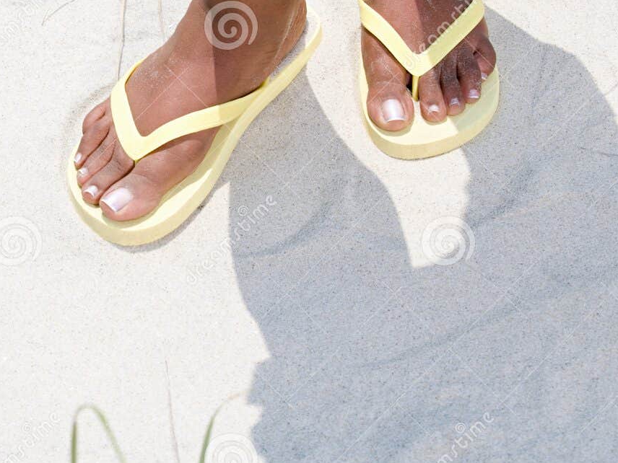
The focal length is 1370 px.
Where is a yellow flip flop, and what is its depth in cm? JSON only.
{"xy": [171, 131], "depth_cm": 92.6}
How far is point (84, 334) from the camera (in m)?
0.908
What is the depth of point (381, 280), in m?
0.914
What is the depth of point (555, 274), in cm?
90.5
